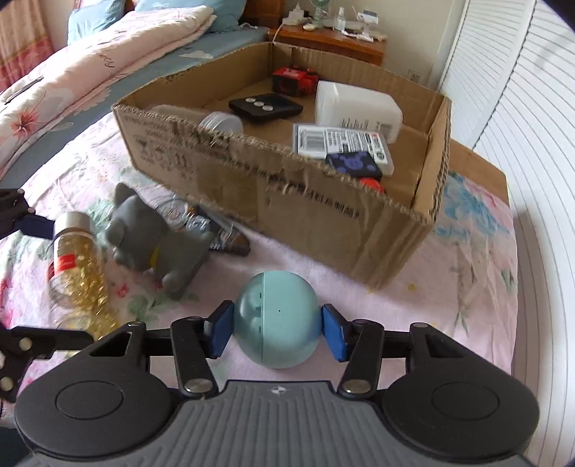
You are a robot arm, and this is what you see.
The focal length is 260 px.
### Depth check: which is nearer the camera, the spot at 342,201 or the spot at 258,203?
The spot at 342,201.

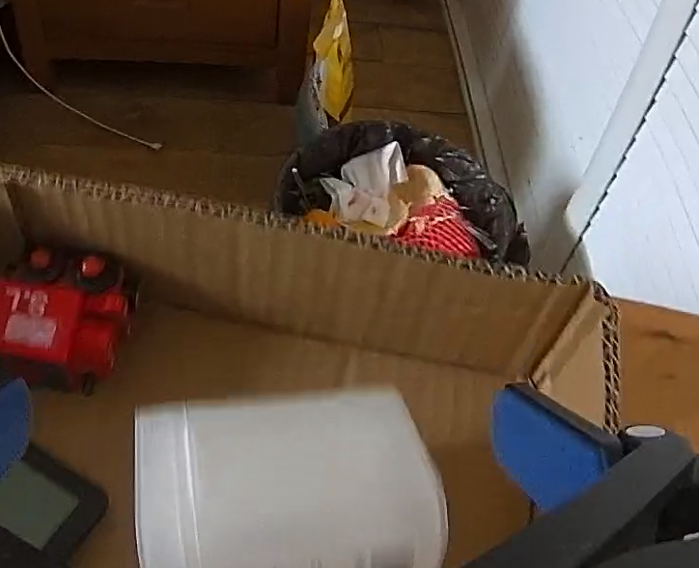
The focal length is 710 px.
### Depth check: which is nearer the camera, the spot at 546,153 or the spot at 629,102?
The spot at 629,102.

